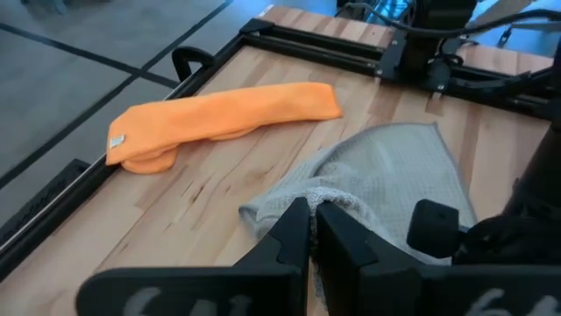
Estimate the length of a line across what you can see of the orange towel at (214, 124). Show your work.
Real size ≈ 37.9 cm
Opposite edges: (107, 147), (335, 99)
Size in pixels = sqrt((335 - 107)^2 + (147 - 99)^2) = 233 px
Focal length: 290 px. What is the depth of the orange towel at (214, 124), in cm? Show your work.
Depth = focal length * real size / size in pixels = 290 * 37.9 / 233 = 47.2 cm
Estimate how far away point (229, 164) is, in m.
0.439
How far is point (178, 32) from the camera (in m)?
2.345
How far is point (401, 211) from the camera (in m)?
0.358
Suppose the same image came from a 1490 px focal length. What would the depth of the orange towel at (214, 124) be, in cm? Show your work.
Depth = focal length * real size / size in pixels = 1490 * 37.9 / 233 = 242.4 cm
